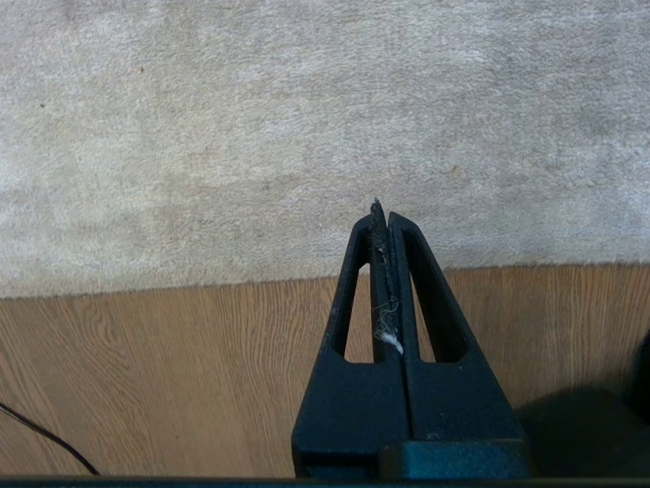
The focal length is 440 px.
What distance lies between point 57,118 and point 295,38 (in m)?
0.256

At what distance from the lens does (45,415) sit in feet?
2.069

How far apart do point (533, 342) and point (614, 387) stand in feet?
0.416

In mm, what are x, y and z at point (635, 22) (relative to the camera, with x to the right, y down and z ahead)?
(272, -194, 371)

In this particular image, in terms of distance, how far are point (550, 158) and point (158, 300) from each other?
1.520 ft

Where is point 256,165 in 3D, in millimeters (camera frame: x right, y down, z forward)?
(-69, -80, 453)

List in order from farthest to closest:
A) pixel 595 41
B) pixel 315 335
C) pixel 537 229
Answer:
pixel 315 335, pixel 537 229, pixel 595 41

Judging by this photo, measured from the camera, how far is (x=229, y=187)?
0.465 meters

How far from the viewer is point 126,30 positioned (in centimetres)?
41.8

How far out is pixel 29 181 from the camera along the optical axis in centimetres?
48.7

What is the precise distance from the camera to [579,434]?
45.3cm

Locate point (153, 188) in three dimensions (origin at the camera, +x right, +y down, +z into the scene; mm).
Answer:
(-181, -58, 475)

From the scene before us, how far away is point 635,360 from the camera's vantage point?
0.502 m

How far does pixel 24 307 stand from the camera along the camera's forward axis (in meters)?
0.562

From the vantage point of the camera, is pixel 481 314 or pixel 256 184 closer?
pixel 256 184

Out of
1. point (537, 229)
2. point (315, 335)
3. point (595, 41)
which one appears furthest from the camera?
point (315, 335)

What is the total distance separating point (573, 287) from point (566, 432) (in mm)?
159

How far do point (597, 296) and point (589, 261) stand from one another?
0.201ft

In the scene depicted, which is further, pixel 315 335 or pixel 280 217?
pixel 315 335

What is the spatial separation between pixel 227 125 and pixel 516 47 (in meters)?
0.280

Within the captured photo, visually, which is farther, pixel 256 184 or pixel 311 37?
pixel 256 184

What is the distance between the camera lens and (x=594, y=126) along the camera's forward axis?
404 mm

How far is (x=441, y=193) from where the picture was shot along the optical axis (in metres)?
0.442
